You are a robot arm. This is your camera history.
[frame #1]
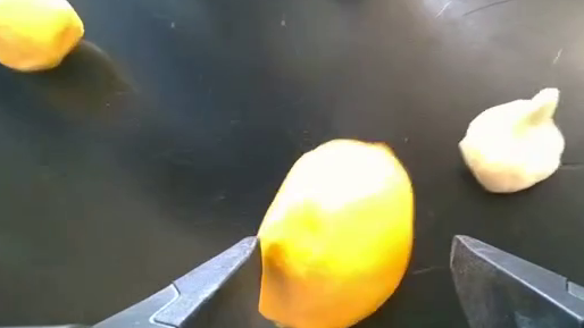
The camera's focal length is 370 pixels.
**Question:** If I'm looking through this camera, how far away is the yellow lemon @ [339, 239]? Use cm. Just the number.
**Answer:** 10.9

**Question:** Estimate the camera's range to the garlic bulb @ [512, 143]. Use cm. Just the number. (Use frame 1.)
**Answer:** 13.0

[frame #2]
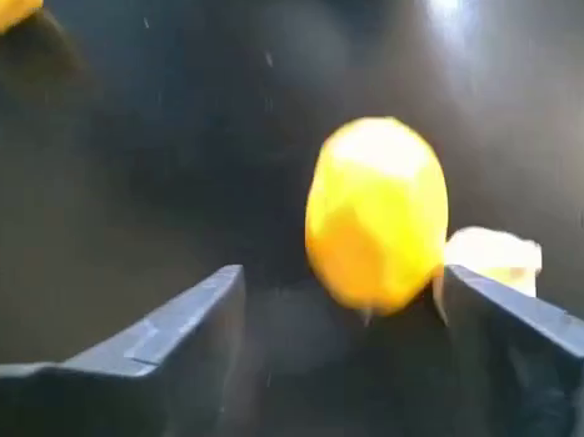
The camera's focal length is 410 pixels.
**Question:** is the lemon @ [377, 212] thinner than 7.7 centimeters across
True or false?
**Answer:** True

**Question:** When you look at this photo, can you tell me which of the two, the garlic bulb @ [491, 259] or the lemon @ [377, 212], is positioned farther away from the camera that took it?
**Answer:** garlic bulb

